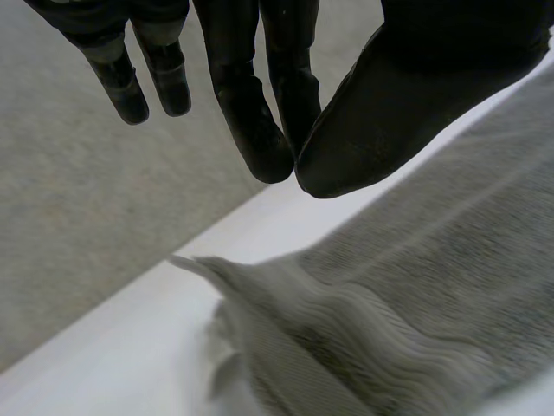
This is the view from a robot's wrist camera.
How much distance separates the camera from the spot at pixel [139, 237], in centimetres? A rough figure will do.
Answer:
I'd say 57 centimetres.
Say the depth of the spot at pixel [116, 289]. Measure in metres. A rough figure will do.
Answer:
Estimated at 0.55 metres.
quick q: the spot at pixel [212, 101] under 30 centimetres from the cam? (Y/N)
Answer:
N.
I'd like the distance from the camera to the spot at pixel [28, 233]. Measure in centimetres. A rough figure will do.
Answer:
About 49 centimetres from the camera.
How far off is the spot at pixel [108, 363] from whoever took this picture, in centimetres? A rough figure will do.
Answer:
About 34 centimetres.
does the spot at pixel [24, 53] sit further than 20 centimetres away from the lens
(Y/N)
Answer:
Y.
